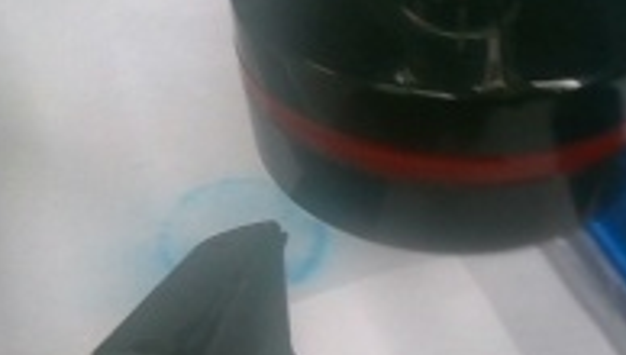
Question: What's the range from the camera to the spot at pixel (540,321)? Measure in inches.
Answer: 7.7

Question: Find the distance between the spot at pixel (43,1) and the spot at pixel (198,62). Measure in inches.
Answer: 2.8

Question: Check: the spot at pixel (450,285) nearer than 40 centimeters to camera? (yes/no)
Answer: yes

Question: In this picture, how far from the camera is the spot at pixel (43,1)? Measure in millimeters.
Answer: 310

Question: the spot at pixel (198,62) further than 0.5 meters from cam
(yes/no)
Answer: no

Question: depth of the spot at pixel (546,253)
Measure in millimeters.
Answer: 213

